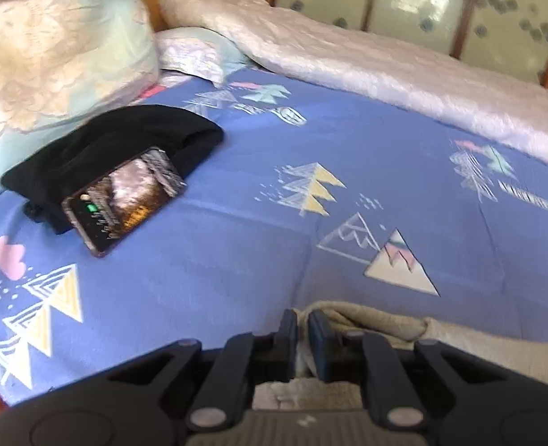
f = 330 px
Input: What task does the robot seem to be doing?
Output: Picking up or handling a beige cloth
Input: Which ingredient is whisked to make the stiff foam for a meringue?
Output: Egg whites
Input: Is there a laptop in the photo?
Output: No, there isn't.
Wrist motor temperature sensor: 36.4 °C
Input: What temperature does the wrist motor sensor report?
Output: 36.4 °C
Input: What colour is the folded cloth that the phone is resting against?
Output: The folded cloth is black.
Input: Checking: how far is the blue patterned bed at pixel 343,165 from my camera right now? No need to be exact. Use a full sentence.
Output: The range from the camera to the blue patterned bed at pixel 343,165 is 0.54m.
